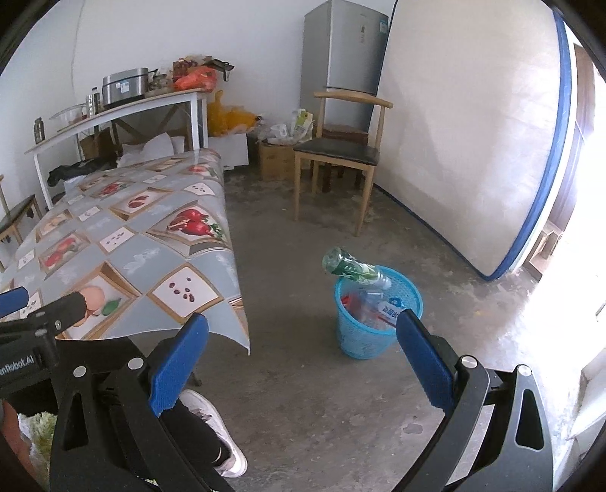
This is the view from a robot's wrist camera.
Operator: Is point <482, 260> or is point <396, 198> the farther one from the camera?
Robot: Point <396, 198> is the more distant one.
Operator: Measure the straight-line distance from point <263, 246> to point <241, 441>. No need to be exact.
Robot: roughly 83 centimeters
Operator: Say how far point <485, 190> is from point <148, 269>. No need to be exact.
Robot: Just about 136 centimeters.
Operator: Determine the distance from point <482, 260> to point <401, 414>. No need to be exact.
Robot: That's roughly 93 centimeters.
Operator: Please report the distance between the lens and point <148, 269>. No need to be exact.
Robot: Close to 24 centimeters.
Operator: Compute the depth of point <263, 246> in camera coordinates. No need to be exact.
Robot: I'd estimate 108 centimeters.
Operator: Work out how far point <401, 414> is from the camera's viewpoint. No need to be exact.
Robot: Looks like 50 centimeters.
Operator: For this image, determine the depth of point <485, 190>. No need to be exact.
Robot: Around 90 centimeters.
